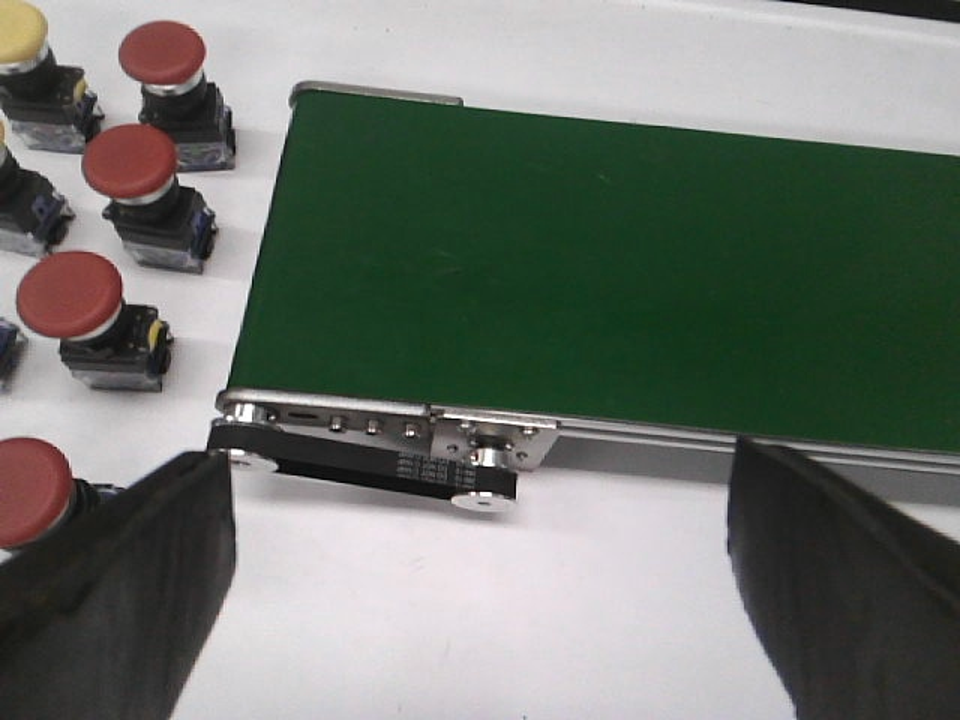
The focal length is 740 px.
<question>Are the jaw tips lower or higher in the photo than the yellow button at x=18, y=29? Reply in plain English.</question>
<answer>In the photo, the jaw tips appear lower than the yellow button at x=18, y=29.</answer>
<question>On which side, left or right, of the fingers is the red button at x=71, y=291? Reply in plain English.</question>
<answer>To bring the tool in line with the red button at x=71, y=291, nudge it left.</answer>
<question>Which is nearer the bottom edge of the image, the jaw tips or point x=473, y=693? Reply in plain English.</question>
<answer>Point x=473, y=693 is closer to the bottom edge than the jaw tips.</answer>
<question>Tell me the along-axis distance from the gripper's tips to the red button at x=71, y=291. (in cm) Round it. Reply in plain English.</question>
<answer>For the fingertips to be even with the red button at x=71, y=291, the arm must advance 18 centimeters.</answer>
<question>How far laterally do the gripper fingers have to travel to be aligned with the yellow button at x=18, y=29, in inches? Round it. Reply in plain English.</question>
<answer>With respect to the gripper tips, the lateral displacement of the yellow button at x=18, y=29 is 8 inches left.</answer>
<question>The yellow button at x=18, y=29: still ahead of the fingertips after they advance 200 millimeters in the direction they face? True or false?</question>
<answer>True.</answer>
